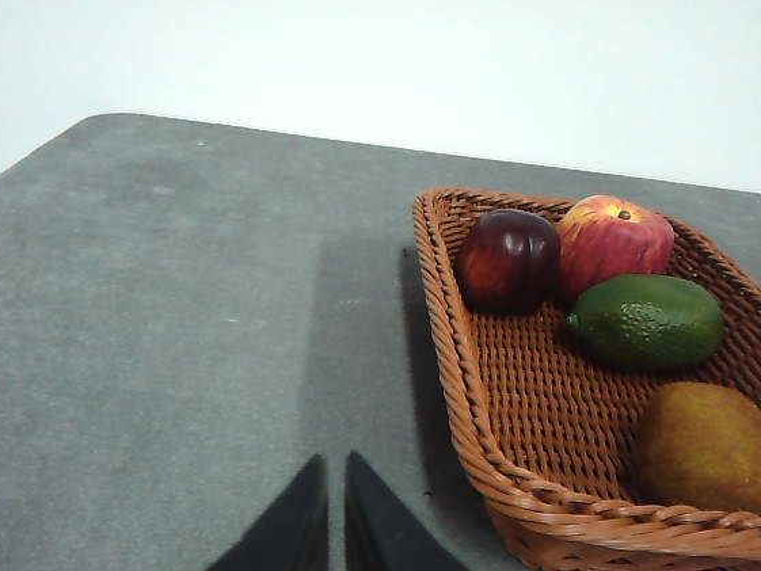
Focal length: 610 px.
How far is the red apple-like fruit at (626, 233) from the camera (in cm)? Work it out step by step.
Actual span ~ 6.5 cm
Opposite edges: (560, 255), (666, 221)
Span in pixels = sqrt((666 - 560)**2 + (255 - 221)**2) = 111 px
Distance = focal length * actual span / span in pixels = 610 * 6.5 / 111 = 35.7 cm
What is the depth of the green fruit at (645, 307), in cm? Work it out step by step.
Actual span ~ 5.3 cm
Opposite edges: (645, 274), (645, 369)
Span in pixels = 369 - 274 = 95 px
Distance = focal length * actual span / span in pixels = 610 * 5.3 / 95 = 34.0 cm
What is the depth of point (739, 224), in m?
0.630
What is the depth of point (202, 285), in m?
0.404
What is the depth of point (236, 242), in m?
0.462
